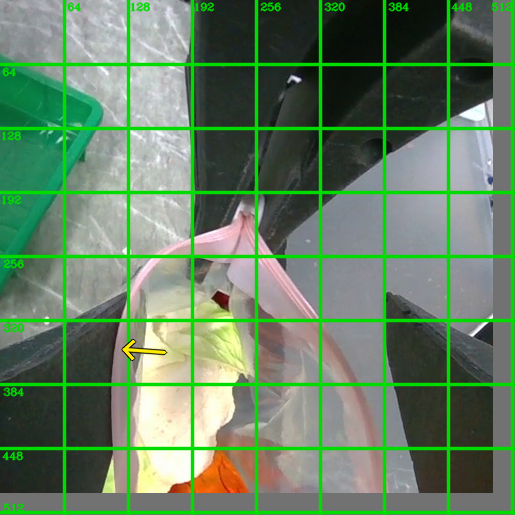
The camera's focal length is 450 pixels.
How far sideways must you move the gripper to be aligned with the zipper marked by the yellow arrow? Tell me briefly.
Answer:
Around 4.0 cm to the left.
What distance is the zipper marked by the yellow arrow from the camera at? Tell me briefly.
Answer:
Looks like 13.1 cm.
